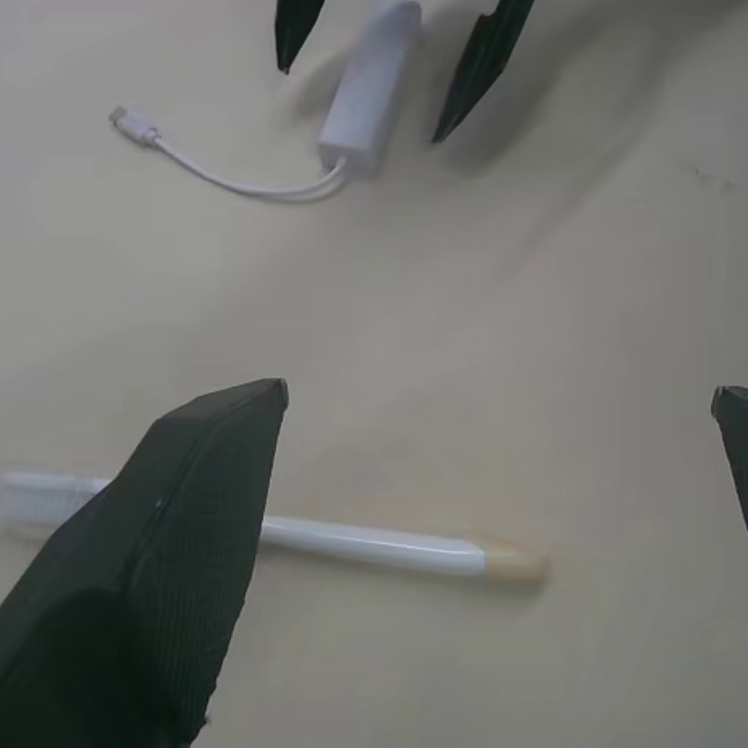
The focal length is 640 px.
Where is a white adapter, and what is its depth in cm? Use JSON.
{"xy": [364, 110], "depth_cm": 29.0}
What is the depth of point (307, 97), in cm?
30.2
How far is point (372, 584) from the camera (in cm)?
20.4
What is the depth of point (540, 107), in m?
0.294
